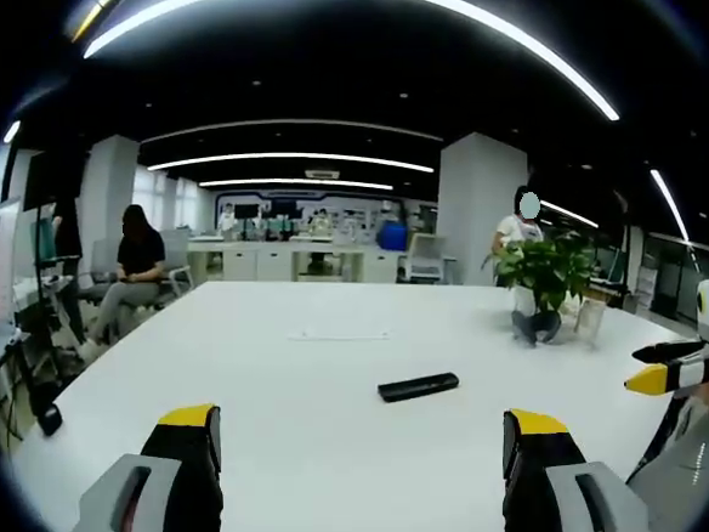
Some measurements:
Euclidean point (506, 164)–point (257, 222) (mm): 4169
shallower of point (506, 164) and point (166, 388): point (166, 388)
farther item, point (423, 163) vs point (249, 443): point (423, 163)
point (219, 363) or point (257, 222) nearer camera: point (219, 363)
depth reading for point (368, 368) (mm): 459
